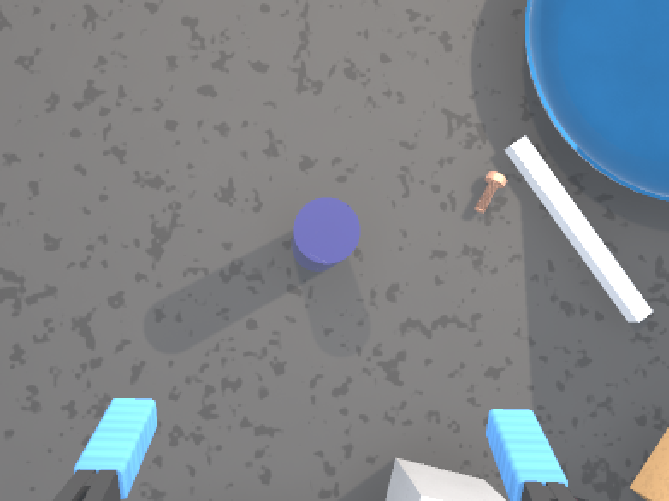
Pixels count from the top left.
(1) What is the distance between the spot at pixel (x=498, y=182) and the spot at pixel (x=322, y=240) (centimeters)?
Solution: 12.7
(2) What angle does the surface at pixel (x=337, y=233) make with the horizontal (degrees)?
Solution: 0
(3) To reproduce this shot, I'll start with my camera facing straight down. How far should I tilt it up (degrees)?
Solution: 6
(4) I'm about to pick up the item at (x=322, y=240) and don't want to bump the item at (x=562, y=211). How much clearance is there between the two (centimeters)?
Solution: 10.7
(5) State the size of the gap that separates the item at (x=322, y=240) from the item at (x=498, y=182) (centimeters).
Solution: 7.6
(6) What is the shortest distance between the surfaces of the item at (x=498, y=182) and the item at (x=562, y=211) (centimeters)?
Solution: 1.2
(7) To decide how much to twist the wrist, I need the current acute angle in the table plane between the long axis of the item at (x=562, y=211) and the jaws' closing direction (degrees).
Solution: 53
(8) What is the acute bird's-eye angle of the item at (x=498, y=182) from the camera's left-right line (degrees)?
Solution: 60
